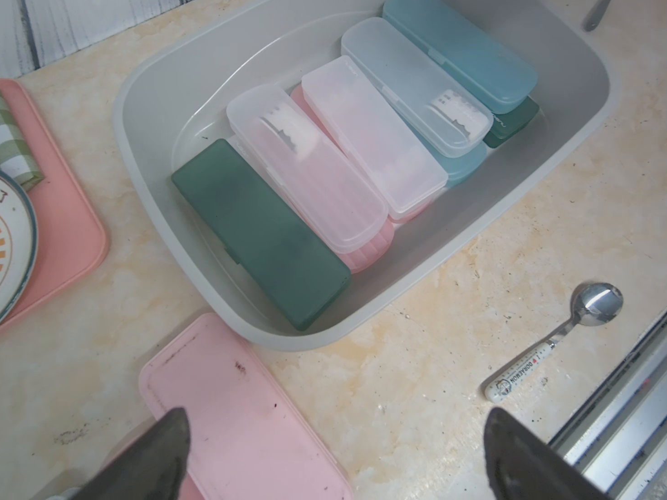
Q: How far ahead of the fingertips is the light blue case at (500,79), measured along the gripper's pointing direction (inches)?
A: 13.2 inches.
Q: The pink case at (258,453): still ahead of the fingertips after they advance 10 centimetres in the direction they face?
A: Nope.
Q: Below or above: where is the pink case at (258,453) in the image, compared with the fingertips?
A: Below.
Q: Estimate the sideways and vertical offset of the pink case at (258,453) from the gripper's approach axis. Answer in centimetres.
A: Left: 5.5 centimetres; down: 16.8 centimetres.
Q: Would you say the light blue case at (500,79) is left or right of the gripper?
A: Right.
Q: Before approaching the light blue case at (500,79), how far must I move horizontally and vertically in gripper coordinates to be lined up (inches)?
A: Right: 8.0 inches; up: 3.4 inches.
